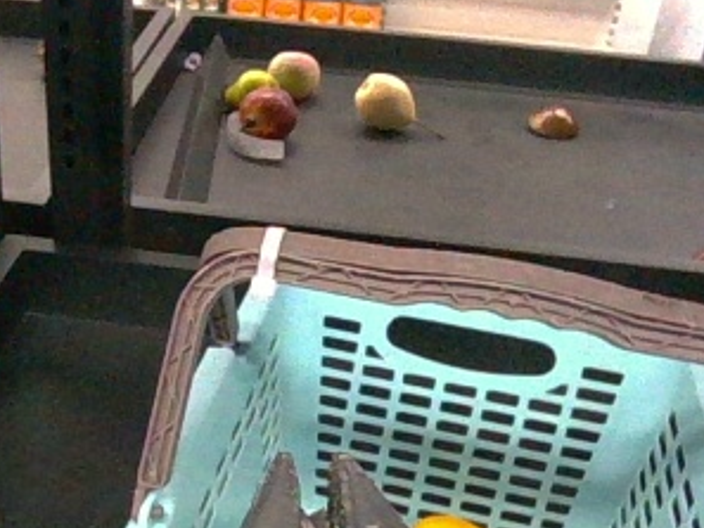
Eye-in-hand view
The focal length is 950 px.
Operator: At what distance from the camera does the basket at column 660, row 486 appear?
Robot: Roughly 22.7 inches.
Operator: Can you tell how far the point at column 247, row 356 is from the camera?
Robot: Roughly 21.4 inches.
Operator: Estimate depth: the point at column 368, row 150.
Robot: Roughly 53.5 inches.
